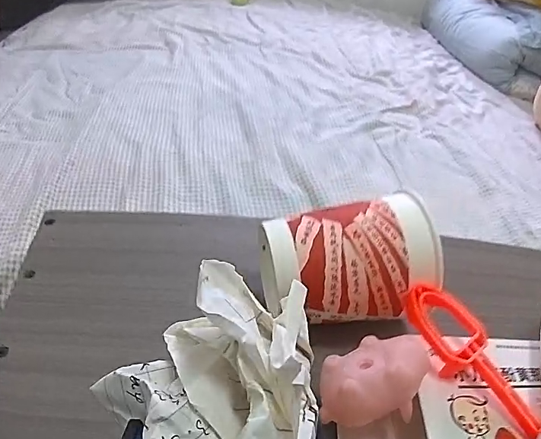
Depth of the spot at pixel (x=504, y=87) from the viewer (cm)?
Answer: Around 106.8 centimeters.
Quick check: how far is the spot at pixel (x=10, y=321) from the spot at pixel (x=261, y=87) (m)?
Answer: Around 0.615 meters.
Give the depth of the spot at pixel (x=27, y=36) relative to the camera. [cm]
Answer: Around 92.6 centimeters.
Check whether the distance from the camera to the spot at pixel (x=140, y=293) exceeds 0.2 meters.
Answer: Yes.
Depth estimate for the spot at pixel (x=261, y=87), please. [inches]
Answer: Around 29.8 inches.
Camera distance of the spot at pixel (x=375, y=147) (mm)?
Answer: Around 641 millimeters.
